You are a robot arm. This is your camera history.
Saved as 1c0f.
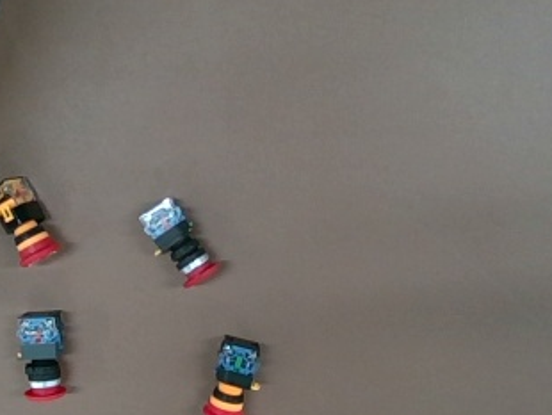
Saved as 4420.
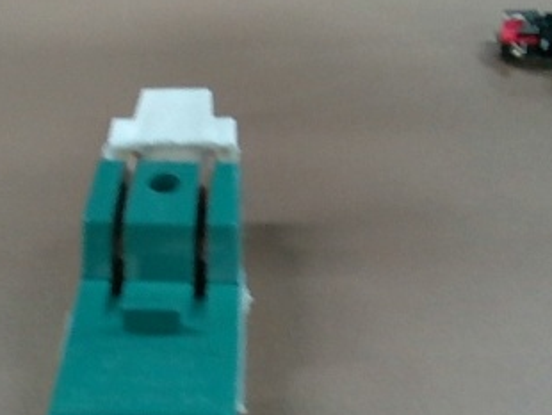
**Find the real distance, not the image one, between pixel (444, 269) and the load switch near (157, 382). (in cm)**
around 11.7 cm

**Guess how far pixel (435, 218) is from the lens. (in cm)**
around 25.8 cm

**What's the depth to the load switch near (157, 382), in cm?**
around 15.8 cm

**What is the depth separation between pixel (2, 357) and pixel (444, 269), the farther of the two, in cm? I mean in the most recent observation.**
around 4.1 cm

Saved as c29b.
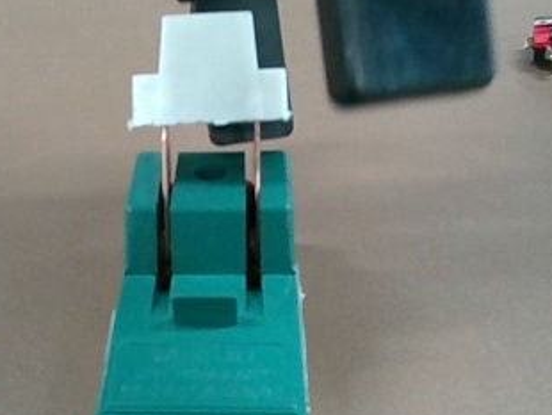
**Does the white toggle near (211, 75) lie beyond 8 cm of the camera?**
yes

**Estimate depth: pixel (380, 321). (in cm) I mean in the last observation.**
around 20.2 cm

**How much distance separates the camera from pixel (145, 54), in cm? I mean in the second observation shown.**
around 34.1 cm

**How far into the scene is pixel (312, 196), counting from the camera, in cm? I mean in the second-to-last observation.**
around 26.3 cm

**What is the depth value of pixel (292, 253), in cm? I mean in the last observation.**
around 17.2 cm

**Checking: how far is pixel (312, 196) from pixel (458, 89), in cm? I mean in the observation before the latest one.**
around 10.9 cm

